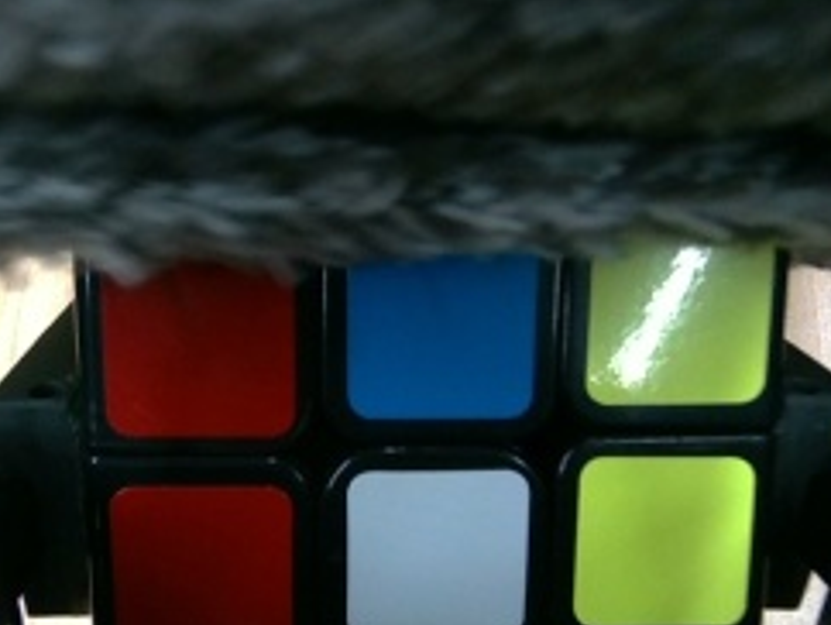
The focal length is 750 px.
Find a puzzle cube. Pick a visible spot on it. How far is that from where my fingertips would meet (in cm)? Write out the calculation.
Where the fingertips would meet: pixel (406, 350), depth ≈ 11.2 cm
Puzzle cube: pixel (434, 520), depth ≈ 6.7 cm
Forward = object depth - fingertip depth = 6.7 - 11.2 = -4.5 cm
Right of the fingertips ≈ -0.1 cm
Down from the fingertips ≈ 1.5 cm
Distance = √(forward² + right² + down²) = √((-4.5)² + (-0.1)² + 1.5²) = 4.7 cm
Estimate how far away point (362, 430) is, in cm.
6.7
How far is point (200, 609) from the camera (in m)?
0.07
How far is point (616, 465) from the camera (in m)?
0.07
